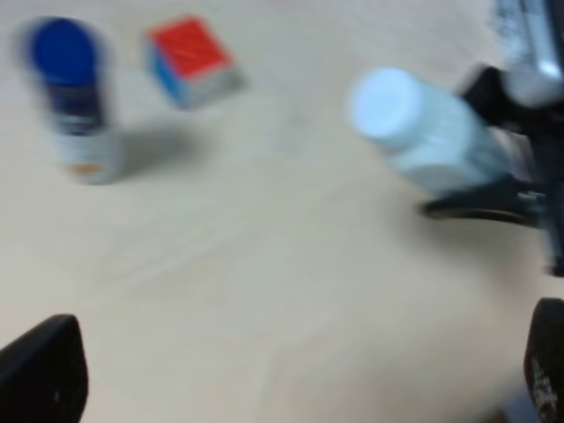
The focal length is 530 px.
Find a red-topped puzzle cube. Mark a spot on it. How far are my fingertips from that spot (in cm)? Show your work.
Where the fingertips would meet: pixel (301, 344), depth ≈ 12.4 cm
Red-topped puzzle cube: pixel (195, 70), depth ≈ 47.0 cm
Forward = object depth - fingertip depth = 47.0 - 12.4 = 34.6 cm
Right of the fingertips ≈ -8.4 cm
Down from the fingertips ≈ -15.7 cm
Straight-line distance = sqrt(forward^2 + right^2 + down^2) = sqrt(34.6^2 + (-8.4)^2 + (-15.7)^2) = 38.9 cm
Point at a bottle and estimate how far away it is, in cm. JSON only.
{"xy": [445, 140], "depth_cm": 31.8}
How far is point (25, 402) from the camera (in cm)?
9.5
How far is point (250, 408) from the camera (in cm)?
43.4
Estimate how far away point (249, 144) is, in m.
0.516
